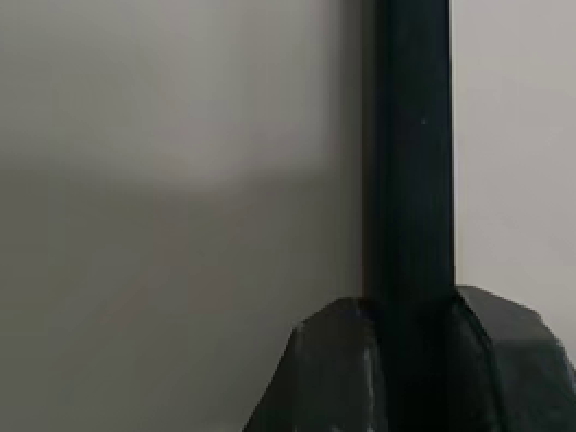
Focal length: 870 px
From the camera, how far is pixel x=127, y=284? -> 96 mm
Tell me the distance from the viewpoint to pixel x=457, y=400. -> 81 mm
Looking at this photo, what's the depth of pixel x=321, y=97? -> 100 mm
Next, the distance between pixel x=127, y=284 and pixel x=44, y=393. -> 15 mm
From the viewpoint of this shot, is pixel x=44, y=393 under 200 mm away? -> yep
